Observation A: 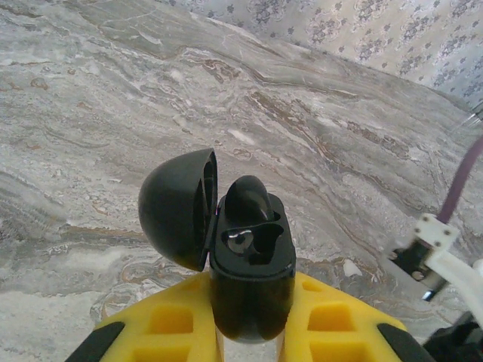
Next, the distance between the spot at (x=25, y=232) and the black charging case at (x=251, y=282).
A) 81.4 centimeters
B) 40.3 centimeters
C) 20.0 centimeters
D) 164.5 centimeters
C
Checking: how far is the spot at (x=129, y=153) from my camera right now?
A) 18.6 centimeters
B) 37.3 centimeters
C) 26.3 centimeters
C
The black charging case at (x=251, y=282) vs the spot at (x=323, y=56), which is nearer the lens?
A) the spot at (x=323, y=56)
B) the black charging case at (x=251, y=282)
B
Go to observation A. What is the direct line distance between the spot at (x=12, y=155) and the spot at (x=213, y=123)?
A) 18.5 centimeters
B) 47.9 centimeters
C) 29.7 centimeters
A
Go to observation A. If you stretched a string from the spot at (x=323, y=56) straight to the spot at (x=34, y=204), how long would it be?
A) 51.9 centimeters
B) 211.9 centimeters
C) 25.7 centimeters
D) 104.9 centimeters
A
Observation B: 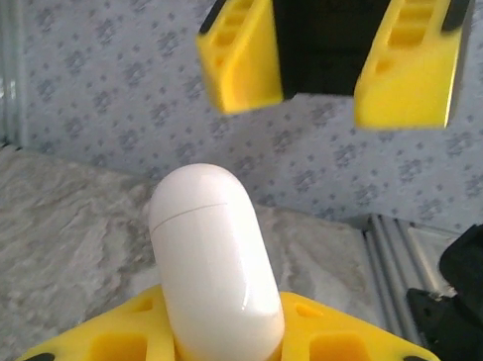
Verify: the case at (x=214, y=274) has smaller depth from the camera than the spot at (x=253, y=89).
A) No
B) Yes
B
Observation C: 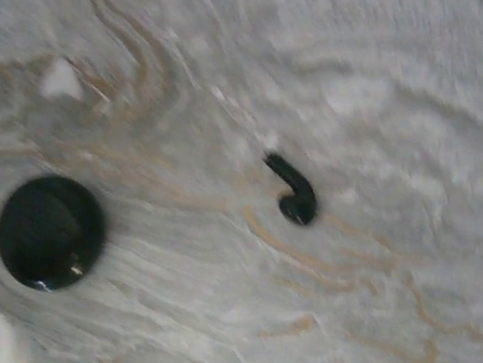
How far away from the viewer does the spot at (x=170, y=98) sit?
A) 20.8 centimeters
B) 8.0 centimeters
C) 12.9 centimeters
A
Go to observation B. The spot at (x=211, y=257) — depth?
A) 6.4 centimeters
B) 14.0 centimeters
A
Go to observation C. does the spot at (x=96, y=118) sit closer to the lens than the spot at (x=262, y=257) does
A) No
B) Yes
A
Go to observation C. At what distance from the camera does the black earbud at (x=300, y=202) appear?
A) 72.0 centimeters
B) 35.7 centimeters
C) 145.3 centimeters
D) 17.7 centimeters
D
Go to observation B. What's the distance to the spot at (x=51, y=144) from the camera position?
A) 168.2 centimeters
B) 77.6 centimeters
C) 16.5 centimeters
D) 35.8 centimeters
B
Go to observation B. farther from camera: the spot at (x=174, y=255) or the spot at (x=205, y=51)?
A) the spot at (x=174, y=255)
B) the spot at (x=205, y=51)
B
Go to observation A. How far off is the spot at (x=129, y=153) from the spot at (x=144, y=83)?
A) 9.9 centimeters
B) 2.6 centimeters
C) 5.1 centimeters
A
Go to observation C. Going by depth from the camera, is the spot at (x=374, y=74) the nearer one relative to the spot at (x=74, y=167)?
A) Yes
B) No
A
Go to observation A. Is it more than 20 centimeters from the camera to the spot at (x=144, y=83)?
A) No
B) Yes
B
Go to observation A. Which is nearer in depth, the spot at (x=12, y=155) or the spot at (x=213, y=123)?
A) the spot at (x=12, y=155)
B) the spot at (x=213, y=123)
A
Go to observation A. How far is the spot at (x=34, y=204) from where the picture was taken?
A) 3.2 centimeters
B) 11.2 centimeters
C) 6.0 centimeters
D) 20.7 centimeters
D
